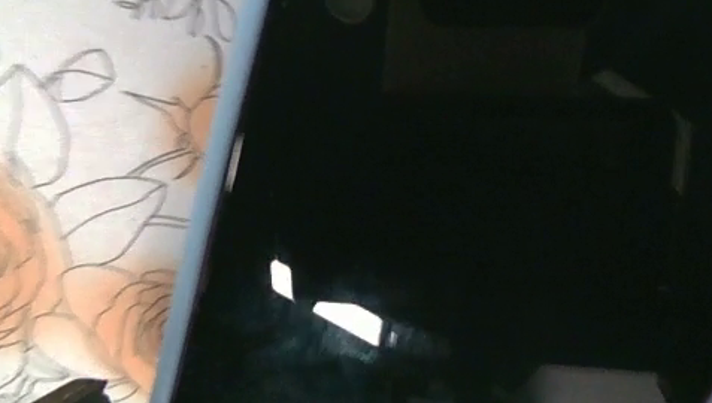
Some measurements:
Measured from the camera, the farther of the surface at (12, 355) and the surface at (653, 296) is the surface at (12, 355).
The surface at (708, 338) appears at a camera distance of 0.09m.
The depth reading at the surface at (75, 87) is 0.09m.
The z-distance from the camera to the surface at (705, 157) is 0.08m.
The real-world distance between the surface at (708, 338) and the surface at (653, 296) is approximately 0.01m.
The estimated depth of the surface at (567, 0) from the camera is 0.07m.
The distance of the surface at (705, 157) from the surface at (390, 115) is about 0.04m.
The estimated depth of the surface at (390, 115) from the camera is 0.08m.
